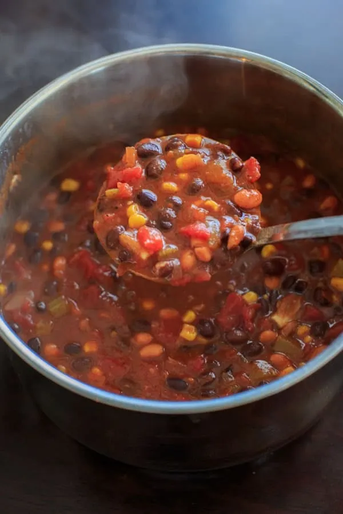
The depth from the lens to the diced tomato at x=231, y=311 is 58.1 cm.
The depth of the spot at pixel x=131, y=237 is 56.0 cm.
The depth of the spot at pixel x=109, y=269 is 60.3 cm.
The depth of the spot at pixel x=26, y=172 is 62.6 cm.
